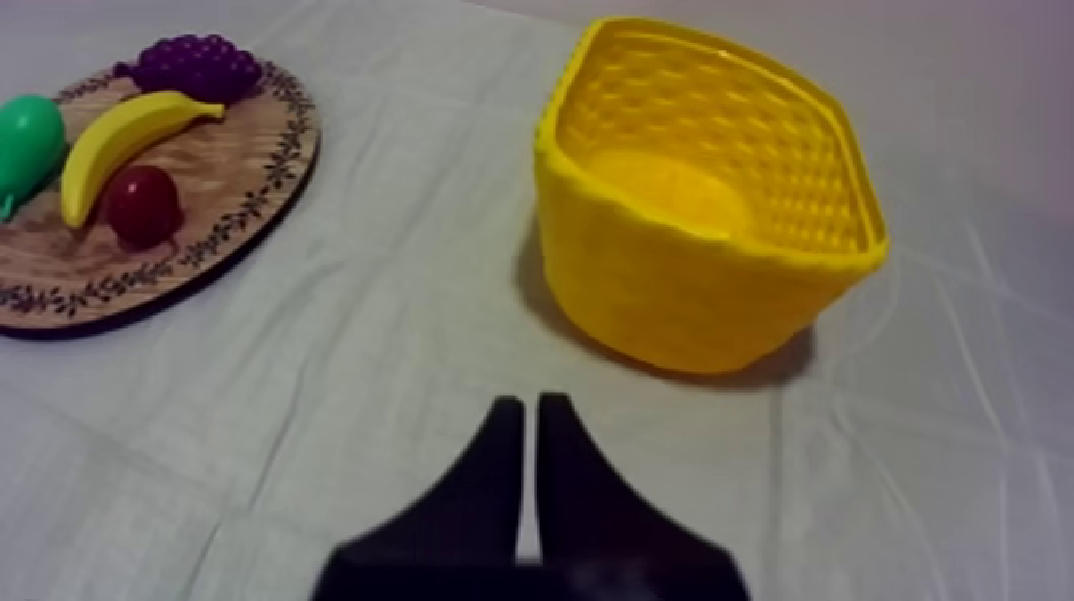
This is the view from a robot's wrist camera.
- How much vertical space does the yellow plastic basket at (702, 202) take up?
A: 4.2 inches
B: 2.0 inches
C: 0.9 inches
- A
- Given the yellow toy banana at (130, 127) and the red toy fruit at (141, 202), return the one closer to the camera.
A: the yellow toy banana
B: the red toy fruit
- B
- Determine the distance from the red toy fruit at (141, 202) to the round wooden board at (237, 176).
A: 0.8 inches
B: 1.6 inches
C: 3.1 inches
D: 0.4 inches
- C
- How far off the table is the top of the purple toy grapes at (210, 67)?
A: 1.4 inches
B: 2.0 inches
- B
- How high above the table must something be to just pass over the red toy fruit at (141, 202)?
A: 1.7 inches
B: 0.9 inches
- A
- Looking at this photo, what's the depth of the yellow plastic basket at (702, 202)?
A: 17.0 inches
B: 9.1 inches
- A
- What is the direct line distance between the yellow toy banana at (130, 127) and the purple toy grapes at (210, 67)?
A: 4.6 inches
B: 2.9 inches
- B
